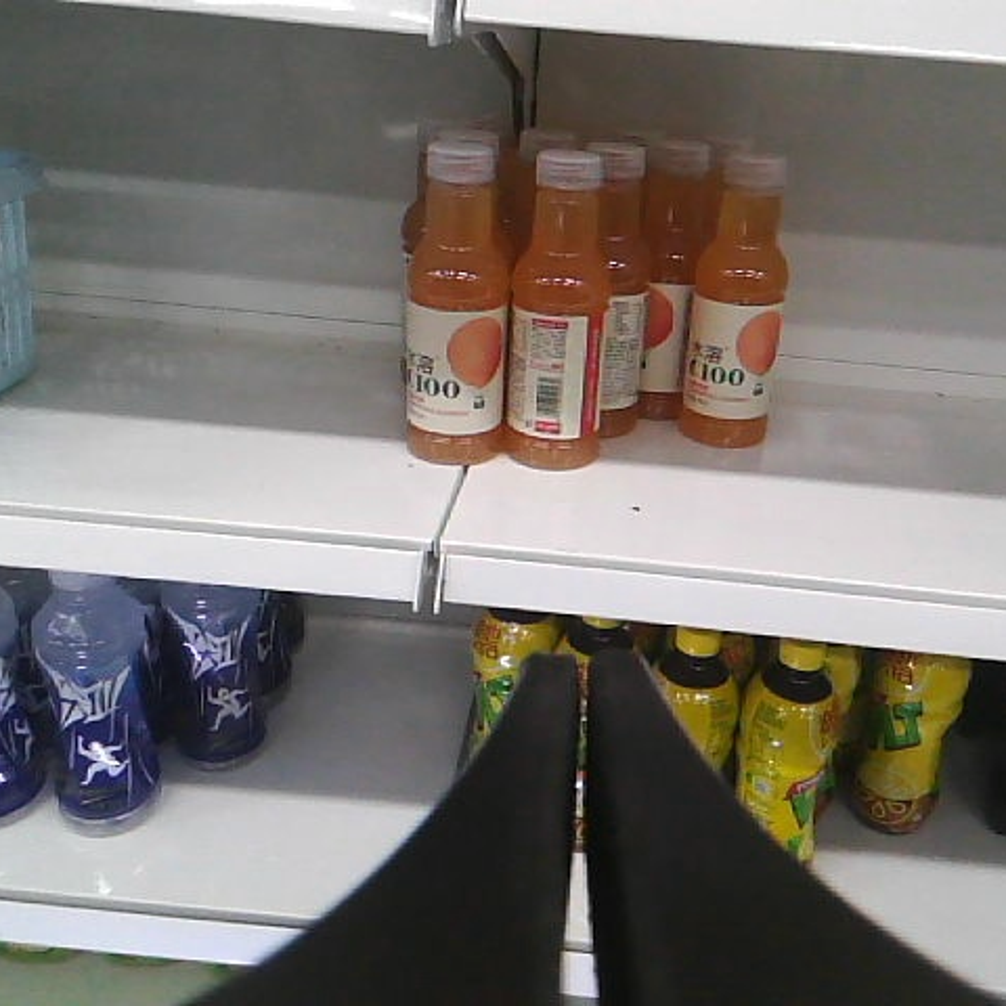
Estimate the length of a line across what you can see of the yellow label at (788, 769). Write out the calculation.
Physical size ~ 5.7 cm
Edges: (739, 761), (823, 776)
Size in pixels = sqrt((823 - 739)**2 + (776 - 761)**2) = 85 px
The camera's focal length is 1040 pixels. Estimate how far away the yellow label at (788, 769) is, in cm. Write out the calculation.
Distance from the camera = focal length * physical size / size in pixels = 1040 * 5.7 / 85 = 69.7 cm
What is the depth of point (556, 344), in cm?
64.5
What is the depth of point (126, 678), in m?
0.731
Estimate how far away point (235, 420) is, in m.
0.720
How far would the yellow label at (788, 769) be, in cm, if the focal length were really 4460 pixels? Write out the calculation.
Distance from the camera = focal length * physical size / size in pixels = 4460 * 5.7 / 85 = 299.1 cm
